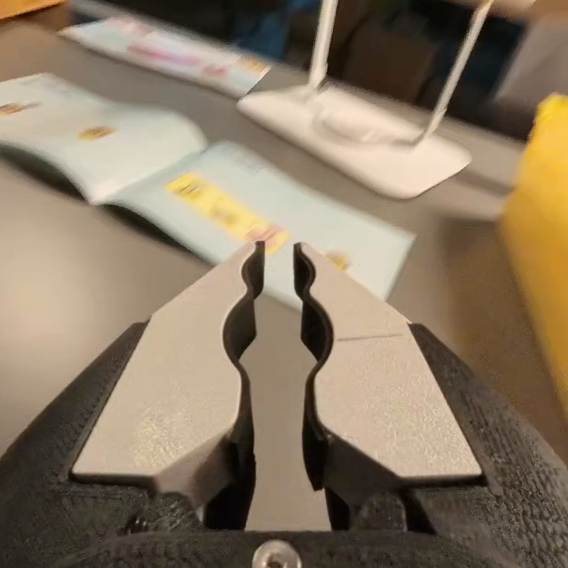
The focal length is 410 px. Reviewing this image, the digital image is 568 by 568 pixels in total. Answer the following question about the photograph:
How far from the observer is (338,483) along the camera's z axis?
0.240 ft

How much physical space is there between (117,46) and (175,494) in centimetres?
56.8

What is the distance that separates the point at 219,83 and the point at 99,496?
1.622ft

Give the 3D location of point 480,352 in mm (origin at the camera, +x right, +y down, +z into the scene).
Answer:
(117, 41, 246)

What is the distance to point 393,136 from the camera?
45.7 cm

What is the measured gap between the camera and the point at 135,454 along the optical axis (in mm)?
67

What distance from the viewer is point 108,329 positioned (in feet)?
0.666

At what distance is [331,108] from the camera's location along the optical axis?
19.11 inches

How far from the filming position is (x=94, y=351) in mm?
193

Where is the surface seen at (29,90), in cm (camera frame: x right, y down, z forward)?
(-23.2, -17.8, 37.0)

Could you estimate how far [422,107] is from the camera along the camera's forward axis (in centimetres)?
292.2

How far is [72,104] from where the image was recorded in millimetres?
365

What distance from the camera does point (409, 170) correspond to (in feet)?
1.345

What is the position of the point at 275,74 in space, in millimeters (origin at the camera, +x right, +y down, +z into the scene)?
(-12, -290, 561)
